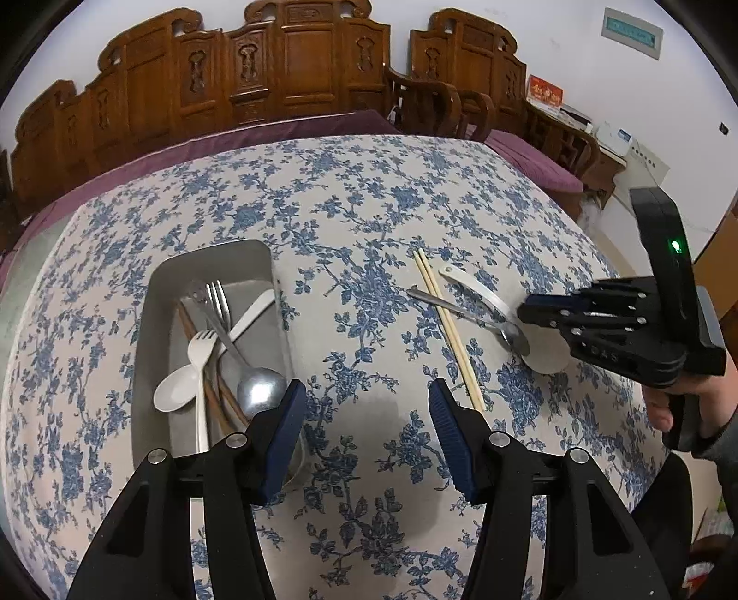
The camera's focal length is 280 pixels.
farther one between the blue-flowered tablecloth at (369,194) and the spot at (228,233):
the blue-flowered tablecloth at (369,194)
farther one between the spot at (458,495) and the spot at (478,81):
the spot at (478,81)
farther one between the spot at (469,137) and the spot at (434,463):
the spot at (469,137)
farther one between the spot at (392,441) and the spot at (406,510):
the spot at (392,441)
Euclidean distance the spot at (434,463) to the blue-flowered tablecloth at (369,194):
355mm
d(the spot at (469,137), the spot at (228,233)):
800mm
